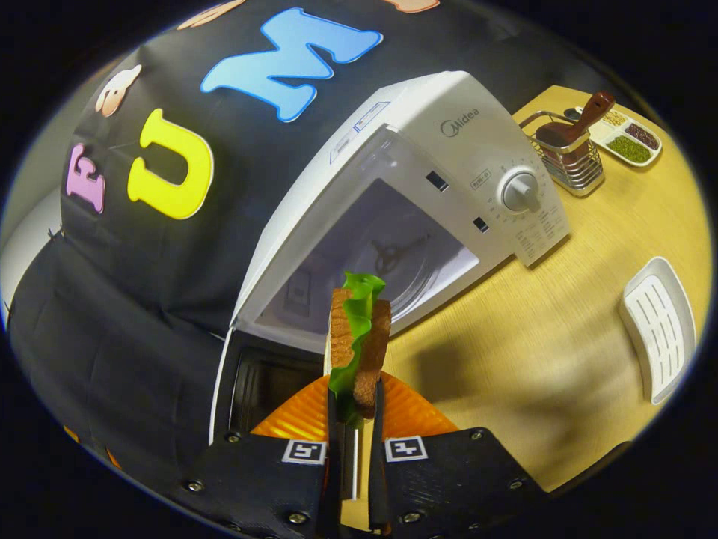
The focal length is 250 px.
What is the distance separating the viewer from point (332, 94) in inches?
14.84

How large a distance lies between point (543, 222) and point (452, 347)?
225mm

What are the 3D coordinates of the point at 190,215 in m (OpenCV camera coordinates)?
(-0.441, -0.163, 0.500)

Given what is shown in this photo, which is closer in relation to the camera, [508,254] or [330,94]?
[508,254]

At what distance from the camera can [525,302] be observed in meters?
0.25

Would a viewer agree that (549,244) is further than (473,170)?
Yes

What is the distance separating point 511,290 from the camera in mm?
274

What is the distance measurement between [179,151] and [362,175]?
536 millimetres

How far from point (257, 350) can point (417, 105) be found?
36.5 centimetres

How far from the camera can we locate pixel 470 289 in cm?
33.1

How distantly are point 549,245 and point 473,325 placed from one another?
0.16 m

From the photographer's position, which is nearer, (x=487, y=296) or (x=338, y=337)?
(x=338, y=337)

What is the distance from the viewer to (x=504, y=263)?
0.30m

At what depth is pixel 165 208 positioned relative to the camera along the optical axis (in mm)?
468

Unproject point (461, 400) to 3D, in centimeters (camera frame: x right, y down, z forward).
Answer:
(13.8, 19.5, 25.0)

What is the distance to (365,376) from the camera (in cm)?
11.6

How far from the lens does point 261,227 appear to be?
566 mm

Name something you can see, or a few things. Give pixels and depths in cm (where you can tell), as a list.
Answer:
- white slatted tray [660,326]
- white microwave [461,135]: 13.9 cm
- table [544,359]: 19.4 cm
